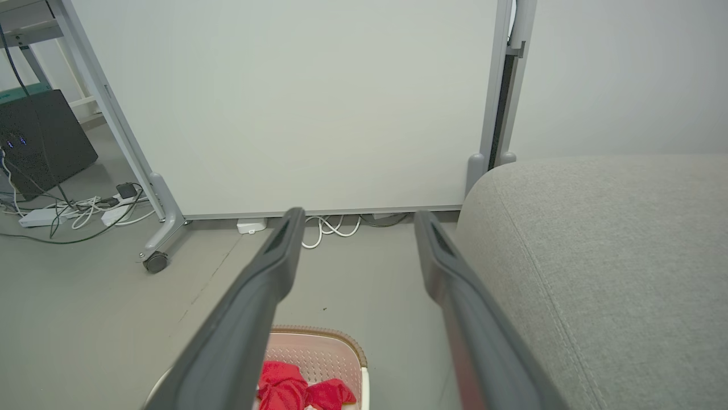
Input: is point (493, 311) more distant from the lens than point (561, 172)
True or false?
Output: false
Input: Let me know how far beyond point (599, 358) point (439, 94) sits along the viewing direction. Report lengths in millimeters. Leave out the unit.
Output: 460
Input: How far away from the viewer does point (472, 58) sit in millimeters? Leave out the unit.
Output: 609
Input: Which sits further from the lens, point (563, 194) or point (338, 114)?
Output: point (338, 114)
Input: Compute the norm of the vector from point (599, 358) to point (493, 311). Report lengths in millimeters. Leave out the unit.
Output: 217
